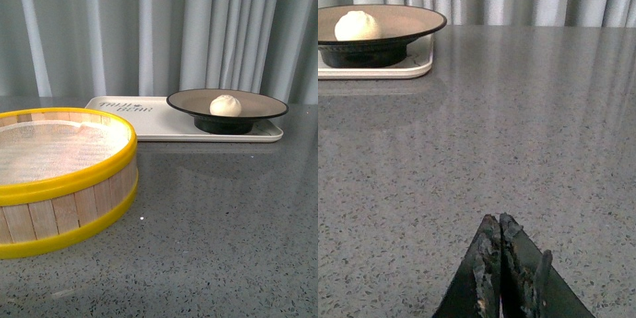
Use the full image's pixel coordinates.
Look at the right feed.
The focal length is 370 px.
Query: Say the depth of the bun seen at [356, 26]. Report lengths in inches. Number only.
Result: 17.1
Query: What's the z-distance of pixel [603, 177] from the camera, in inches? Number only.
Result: 11.1
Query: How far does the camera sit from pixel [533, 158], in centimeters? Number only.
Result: 29.8
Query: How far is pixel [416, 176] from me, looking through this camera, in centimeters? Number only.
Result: 26.9
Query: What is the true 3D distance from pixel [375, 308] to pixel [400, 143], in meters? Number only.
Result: 0.156
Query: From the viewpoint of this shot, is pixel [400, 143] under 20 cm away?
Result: No
